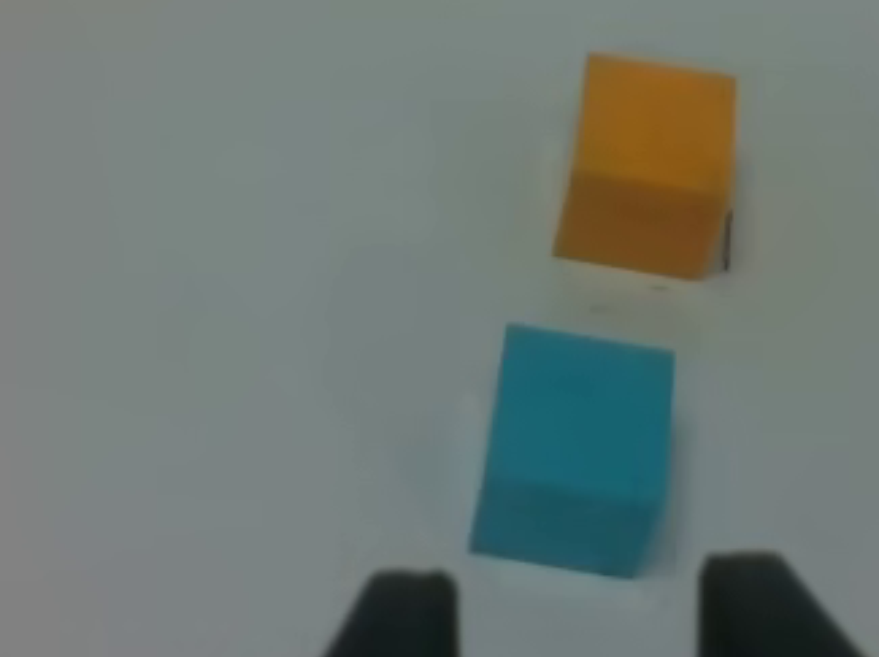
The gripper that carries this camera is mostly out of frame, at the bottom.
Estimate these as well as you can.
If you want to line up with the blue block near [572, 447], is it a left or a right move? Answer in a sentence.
With the gripper as reference, the blue block near [572, 447] sits to the right.
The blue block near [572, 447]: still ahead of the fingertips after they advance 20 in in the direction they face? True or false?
False
